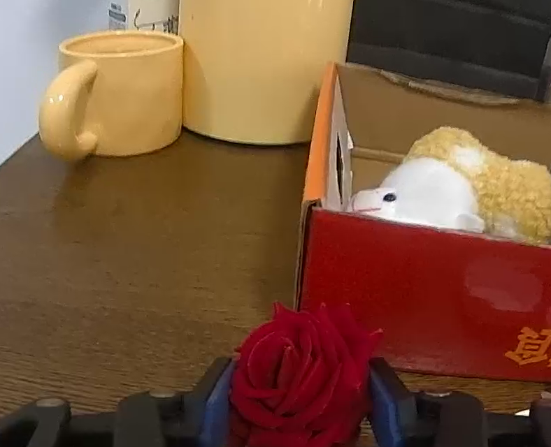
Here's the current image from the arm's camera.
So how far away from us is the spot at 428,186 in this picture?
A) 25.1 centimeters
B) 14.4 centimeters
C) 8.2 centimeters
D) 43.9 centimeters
A)
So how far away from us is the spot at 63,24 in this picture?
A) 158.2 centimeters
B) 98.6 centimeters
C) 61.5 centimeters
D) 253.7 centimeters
C)
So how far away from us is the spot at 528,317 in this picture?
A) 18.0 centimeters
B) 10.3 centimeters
A)
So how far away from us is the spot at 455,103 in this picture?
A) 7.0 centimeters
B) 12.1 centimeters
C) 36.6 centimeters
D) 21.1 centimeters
C)
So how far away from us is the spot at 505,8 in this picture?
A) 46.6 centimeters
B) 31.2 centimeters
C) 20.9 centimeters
A)
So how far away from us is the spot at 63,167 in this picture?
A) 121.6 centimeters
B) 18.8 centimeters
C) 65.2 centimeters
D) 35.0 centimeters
D)
